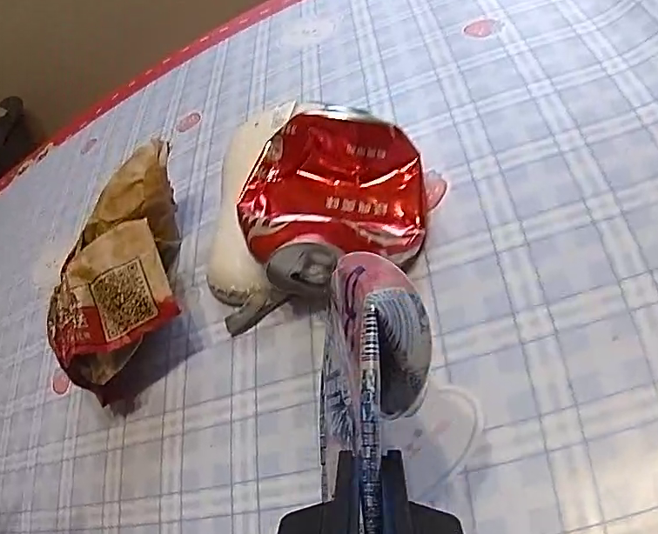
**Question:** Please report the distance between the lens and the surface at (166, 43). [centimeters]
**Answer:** The camera is 128.2 cm from the surface at (166, 43).

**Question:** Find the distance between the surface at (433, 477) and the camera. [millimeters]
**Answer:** Around 207 mm.

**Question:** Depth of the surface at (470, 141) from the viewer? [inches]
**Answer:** The depth is 11.7 in.

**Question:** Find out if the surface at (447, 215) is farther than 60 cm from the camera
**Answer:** nope

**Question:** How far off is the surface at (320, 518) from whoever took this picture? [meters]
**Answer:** Depth: 0.085 m.

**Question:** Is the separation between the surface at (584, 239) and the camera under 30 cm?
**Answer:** yep

